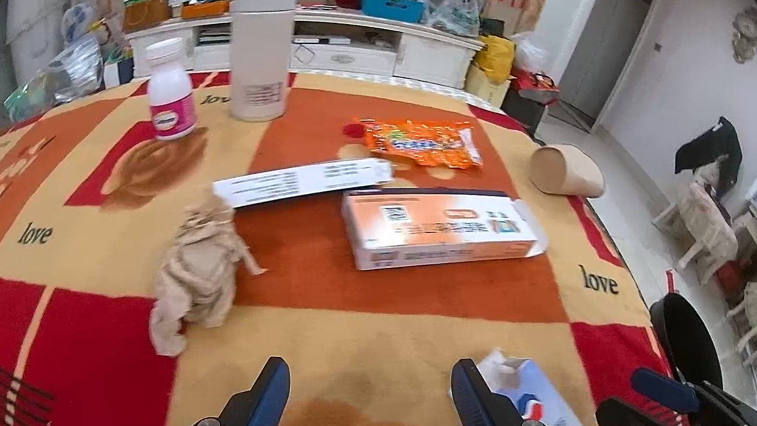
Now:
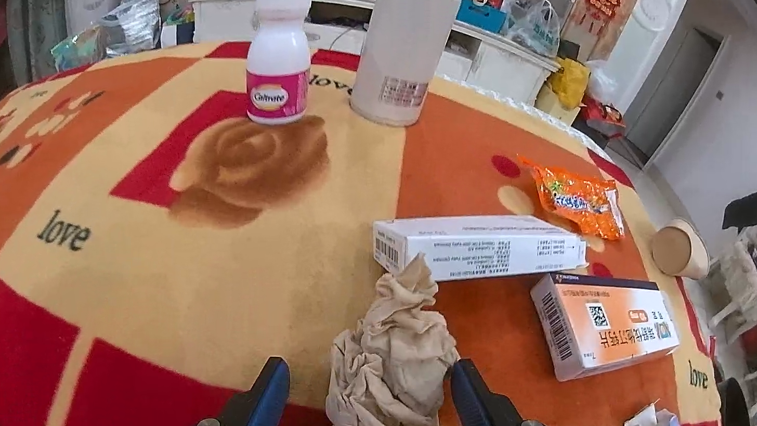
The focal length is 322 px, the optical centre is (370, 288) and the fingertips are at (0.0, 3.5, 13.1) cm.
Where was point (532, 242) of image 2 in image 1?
[319, 168]
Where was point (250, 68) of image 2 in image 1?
[150, 102]
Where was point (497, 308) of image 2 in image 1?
[312, 226]
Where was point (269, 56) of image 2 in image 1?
[160, 91]
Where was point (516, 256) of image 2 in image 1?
[304, 181]
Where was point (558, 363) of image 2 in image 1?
[356, 255]
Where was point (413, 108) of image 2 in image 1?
[274, 104]
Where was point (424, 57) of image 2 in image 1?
[271, 64]
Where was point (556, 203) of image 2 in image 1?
[394, 147]
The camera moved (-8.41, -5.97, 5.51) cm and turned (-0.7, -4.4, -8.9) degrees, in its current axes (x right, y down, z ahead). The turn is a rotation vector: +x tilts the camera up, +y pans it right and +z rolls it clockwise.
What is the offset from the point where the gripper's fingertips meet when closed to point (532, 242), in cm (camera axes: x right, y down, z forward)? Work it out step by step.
Match in image 1: (319, 168)
Lens distortion: too large to triangulate
Estimated depth ≈ 14.1 cm
Right of the camera ≈ 7.9 cm
Down from the camera ≈ -2.2 cm
Offset = (right, down, depth) - fingertips = (7.9, -2.2, 14.1) - (0.0, 3.5, 13.1) = (7.9, -5.7, 1.0) cm
Would closing now pinch that exact spot? no
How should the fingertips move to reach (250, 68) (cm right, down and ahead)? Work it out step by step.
Match in image 1: (150, 102)
Lens distortion: too large to triangulate
Estimated depth ≈ 18.1 cm
Right of the camera ≈ -8.7 cm
Down from the camera ≈ -15.9 cm
Offset = (right, down, depth) - fingertips = (-8.7, -15.9, 18.1) - (0.0, 3.5, 13.1) = (-8.7, -19.4, 5.0) cm
Would closing now pinch that exact spot? no
